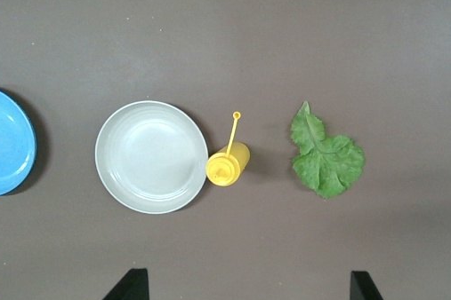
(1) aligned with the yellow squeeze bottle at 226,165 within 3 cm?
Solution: no
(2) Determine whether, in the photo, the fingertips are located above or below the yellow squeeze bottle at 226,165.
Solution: below
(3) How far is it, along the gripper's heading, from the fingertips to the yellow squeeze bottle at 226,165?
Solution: approximately 29.9 cm
